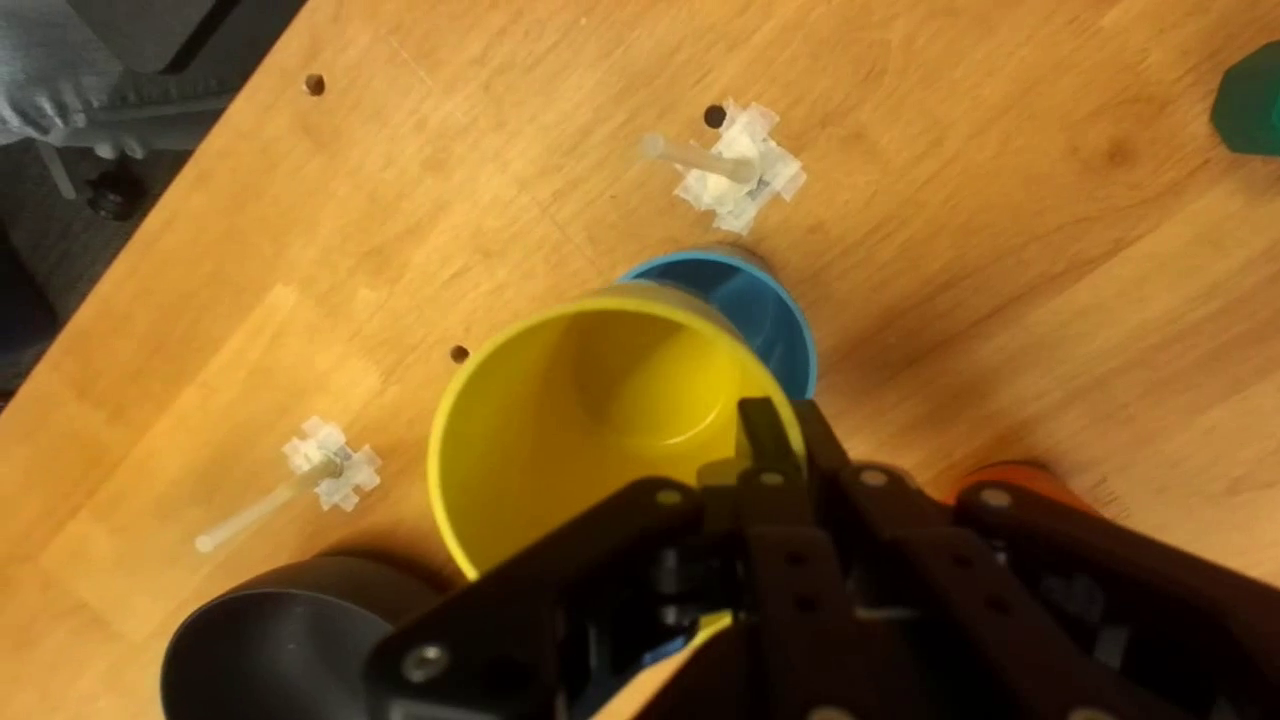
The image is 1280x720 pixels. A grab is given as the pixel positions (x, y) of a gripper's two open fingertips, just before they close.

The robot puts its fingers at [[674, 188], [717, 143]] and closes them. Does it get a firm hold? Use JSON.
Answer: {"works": true}

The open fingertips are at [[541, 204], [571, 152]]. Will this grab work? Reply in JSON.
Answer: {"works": false, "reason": "misses"}

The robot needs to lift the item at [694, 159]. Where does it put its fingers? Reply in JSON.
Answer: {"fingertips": [[666, 178], [699, 122]]}

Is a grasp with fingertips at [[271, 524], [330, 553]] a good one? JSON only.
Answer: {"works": false, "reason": "finger_hits_object"}

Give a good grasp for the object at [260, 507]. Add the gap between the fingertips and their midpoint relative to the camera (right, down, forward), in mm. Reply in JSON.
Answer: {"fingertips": [[224, 505], [280, 535]], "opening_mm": 28, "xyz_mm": [-169, 68, 318]}

